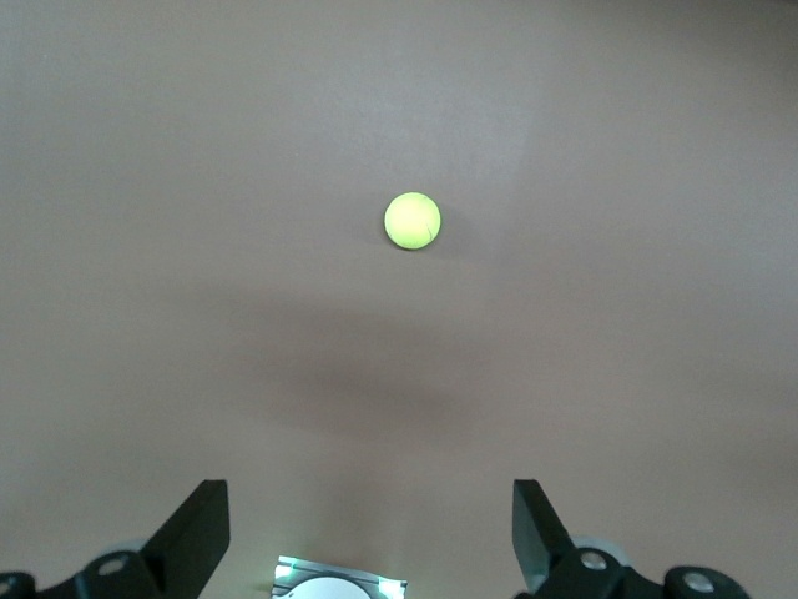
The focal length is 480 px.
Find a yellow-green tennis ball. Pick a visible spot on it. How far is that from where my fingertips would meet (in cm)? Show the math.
Where the fingertips would meet: pixel (372, 487), depth ≈ 16.4 cm
Yellow-green tennis ball: pixel (413, 222), depth ≈ 55.7 cm
Ahead = object depth - fingertip depth = 55.7 - 16.4 = 39.3 cm
Right of the fingertips ≈ 2.2 cm
Down from the fingertips ≈ -15.7 cm
Total distance = sqrt(ahead^2 + right^2 + down^2) = sqrt(39.3^2 + 2.2^2 + (-15.7)^2) = 42.4 cm
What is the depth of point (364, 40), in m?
0.570
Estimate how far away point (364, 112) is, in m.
0.587
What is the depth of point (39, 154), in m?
0.588
